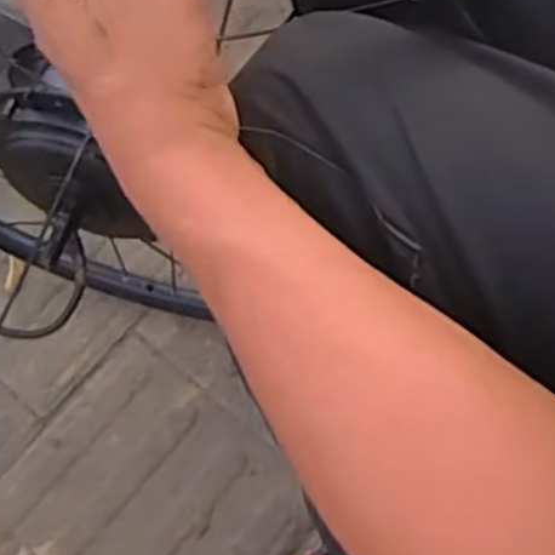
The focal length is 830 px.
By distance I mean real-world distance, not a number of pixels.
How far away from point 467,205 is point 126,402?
0.526 m

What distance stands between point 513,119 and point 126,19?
0.532 ft

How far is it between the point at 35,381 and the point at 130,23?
1.797 ft

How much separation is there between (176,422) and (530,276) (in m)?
0.513

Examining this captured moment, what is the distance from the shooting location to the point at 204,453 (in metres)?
0.768

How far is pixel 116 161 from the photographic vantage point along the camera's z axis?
32.7 cm

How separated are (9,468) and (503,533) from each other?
2.033 feet

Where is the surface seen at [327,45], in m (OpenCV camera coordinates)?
(0.023, -0.107, 0.377)

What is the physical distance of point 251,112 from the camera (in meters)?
0.363

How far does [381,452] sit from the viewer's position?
26.3 cm

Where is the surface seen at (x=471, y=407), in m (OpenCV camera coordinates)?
(0.063, 0.042, 0.271)

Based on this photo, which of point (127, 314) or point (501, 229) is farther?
point (127, 314)

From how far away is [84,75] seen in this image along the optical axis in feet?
1.065

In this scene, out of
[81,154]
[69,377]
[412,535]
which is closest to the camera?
[412,535]

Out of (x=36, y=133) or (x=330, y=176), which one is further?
(x=36, y=133)

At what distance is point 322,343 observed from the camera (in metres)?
0.280

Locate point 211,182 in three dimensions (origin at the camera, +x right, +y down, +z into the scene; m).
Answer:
(-0.025, -0.036, 0.312)

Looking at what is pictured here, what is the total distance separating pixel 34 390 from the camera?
2.594 ft

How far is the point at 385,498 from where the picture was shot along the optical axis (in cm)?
25.5

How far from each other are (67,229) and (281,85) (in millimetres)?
231

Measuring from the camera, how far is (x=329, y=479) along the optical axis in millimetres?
263

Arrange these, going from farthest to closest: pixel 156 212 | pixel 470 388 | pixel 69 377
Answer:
pixel 69 377 → pixel 156 212 → pixel 470 388

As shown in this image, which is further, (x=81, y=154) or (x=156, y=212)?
(x=81, y=154)
